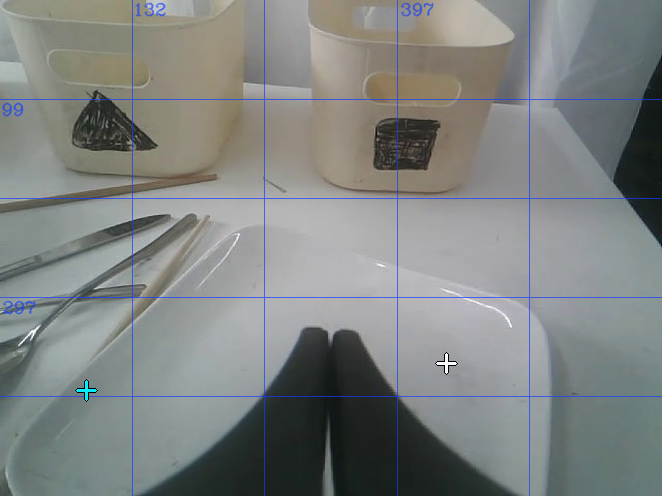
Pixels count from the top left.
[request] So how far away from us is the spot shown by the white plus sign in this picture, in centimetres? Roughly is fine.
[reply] roughly 33 cm
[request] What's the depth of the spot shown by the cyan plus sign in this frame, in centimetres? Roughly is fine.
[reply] roughly 29 cm
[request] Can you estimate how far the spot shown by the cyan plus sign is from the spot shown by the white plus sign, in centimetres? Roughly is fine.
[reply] roughly 22 cm
